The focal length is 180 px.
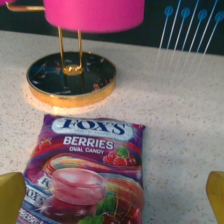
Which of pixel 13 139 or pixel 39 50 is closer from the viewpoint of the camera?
pixel 13 139

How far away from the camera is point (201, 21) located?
0.409 metres

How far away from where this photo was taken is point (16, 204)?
0.088m

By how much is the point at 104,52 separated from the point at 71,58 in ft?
0.332

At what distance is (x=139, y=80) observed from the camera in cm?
34.6

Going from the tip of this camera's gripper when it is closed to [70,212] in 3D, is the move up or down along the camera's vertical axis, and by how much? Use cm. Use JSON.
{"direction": "down", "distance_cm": 4.7}

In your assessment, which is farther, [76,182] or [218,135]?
[218,135]

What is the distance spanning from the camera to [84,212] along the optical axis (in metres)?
0.147

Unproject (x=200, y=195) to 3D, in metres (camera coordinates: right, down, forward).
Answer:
(0.094, 0.089, 0.191)

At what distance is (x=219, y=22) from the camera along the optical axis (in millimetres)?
405

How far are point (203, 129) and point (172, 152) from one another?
70 millimetres

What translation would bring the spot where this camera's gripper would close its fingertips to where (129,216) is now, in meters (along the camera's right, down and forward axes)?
(0.013, 0.053, 0.060)

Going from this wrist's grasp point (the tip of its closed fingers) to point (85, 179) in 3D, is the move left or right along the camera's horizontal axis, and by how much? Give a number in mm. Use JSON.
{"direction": "left", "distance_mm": 26}

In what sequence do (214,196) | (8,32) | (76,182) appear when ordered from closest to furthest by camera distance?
(214,196) < (76,182) < (8,32)

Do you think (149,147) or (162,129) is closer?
(149,147)

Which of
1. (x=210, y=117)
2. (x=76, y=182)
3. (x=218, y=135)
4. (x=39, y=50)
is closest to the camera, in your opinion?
(x=76, y=182)

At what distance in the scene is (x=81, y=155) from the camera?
0.181 metres

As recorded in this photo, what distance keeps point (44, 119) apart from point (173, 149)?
0.173 m

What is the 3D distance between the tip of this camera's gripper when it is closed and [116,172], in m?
0.084

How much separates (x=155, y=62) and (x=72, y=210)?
34.5cm

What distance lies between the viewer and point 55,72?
1.033 feet

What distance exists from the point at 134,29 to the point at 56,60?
21.7 centimetres

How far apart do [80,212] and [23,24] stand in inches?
19.46

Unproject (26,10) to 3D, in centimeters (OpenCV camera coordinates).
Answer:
(-9.4, -11.2, 19.9)

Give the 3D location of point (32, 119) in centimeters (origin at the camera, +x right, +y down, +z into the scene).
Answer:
(-11.3, 1.0, 25.9)

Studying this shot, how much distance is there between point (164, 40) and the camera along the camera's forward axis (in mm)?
452

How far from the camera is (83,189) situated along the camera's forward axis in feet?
0.524
